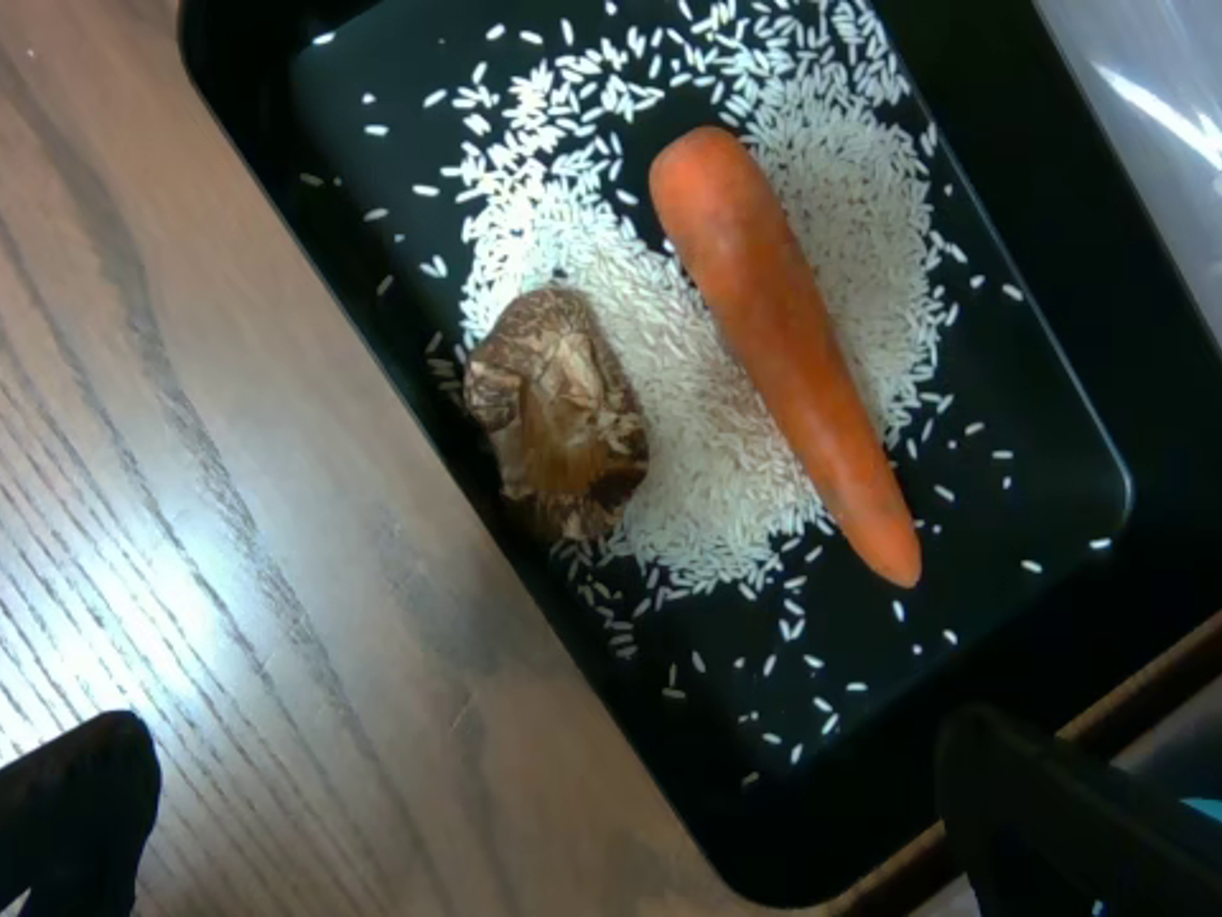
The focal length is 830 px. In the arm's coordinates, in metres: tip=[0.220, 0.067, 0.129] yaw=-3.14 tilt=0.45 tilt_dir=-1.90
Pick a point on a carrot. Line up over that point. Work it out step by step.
Carrot: pixel (714, 199)
Where the gripper would land: (467, 561)
Error right in the picture ≈ 0.059 m
Error up in the picture ≈ 0.095 m
Picture right, in the arm's axes = (cos(yaw), sin(yaw)) = (cos(-3.14), sin(-3.14)) = (-1.000, -0.002)
Picture up, in the arm's axes = (-sin(yaw), cos(yaw)) = (0.002, -1.000)
Move = error right × picture right + error up × picture up = 0.059 × (-1.000, -0.002) + 0.095 × (0.002, -1.000) = (-0.059, -0.095) m
Goal = tip + move = (0.220, 0.067) + (-0.059, -0.095) = (0.161, -0.028) m
Distance to move = √((-0.059)² + (-0.095)²) = 0.112 m
Already lined up (within 0.02 m)? 0.112 ≥ 0.02, so no
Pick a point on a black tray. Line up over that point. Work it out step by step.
Black tray: pixel (1144, 469)
Where the gripper would land: (467, 561)
Error right in the picture ≈ 0.207 m
Error up in the picture ≈ 0.027 m
Picture right, in the arm's axes = (cos(yaw), sin(yaw)) = (cos(-3.14), sin(-3.14)) = (-1.000, -0.002)
Picture up, in the arm's axes = (-sin(yaw), cos(yaw)) = (0.002, -1.000)
Move = error right × picture right + error up × picture up = 0.207 × (-1.000, -0.002) + 0.027 × (0.002, -1.000) = (-0.207, -0.027) m
Goal = tip + move = (0.220, 0.067) + (-0.207, -0.027) = (0.013, 0.040) m
Distance to move = √((-0.207)² + (-0.027)²) = 0.209 m
Already lined up (within 0.02 m)? 0.209 ≥ 0.02, so no
